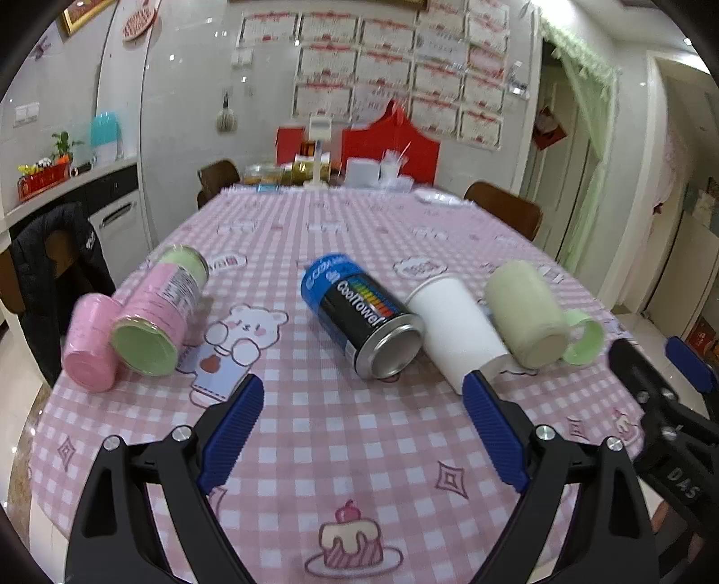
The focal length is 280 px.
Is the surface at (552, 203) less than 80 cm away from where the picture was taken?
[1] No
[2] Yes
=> [1]
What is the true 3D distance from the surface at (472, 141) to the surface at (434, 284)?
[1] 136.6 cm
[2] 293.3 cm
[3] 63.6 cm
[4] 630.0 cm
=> [1]
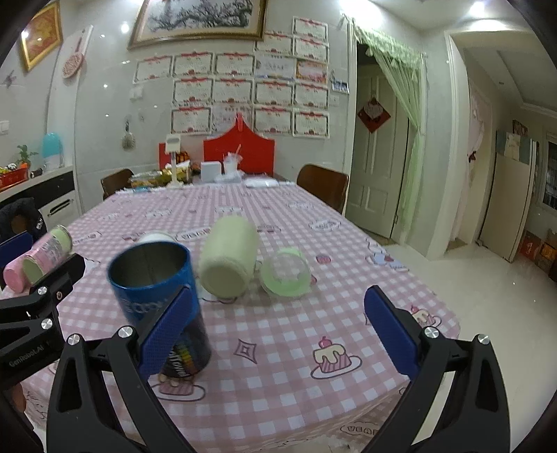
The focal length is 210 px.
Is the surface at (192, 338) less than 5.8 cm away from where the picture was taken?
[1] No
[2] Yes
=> [1]
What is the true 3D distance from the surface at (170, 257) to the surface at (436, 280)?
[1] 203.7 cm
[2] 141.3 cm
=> [1]
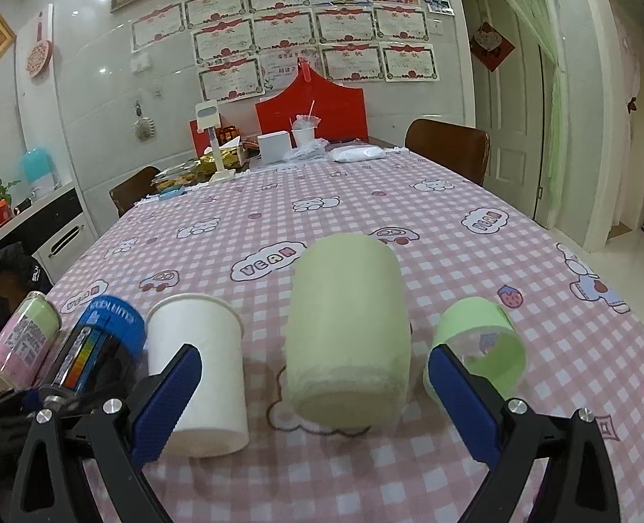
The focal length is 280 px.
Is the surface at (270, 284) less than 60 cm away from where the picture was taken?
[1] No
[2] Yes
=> [2]
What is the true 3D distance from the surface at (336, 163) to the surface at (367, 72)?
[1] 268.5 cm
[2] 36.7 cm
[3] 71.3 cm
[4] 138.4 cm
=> [3]
